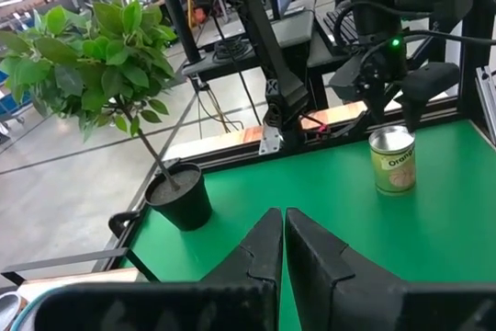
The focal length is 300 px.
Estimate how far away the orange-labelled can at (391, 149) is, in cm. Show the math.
Actual size ~ 11.5 cm
Opposite edges: (391, 126), (393, 193)
Size in pixels = sqrt((393 - 391)**2 + (193 - 126)**2) = 67 px
Distance from the camera = focal length * actual size / size in pixels = 300 * 11.5 / 67 = 51.5 cm
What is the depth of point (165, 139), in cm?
319.3
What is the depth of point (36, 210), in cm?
286.7
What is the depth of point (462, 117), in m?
0.622
